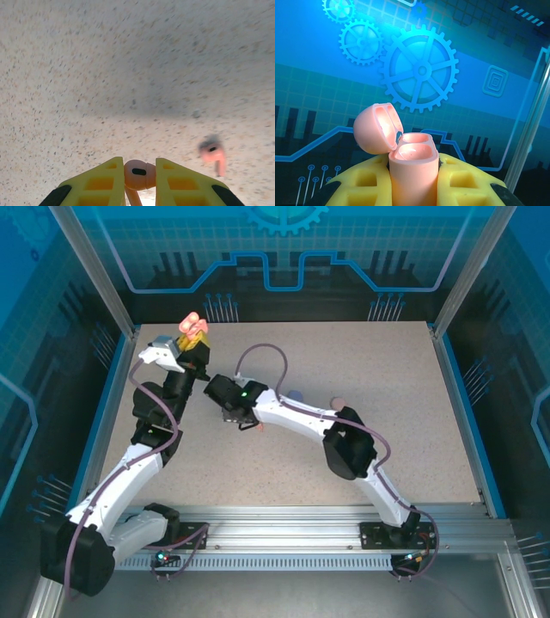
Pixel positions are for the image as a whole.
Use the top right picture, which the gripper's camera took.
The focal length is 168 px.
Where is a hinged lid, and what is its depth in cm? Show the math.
Location: (371, 130)
Edge pixels: (368, 107), (387, 152)
Span in pixels = √((387 - 368)² + (152 - 107)²) = 49 px
Real span ≈ 2.0 cm
Depth = focal length · real span / span in pixels = 168 · 2.0 / 49 = 6.9 cm
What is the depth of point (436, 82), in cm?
59.2
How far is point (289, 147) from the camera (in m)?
0.46
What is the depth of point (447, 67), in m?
0.59
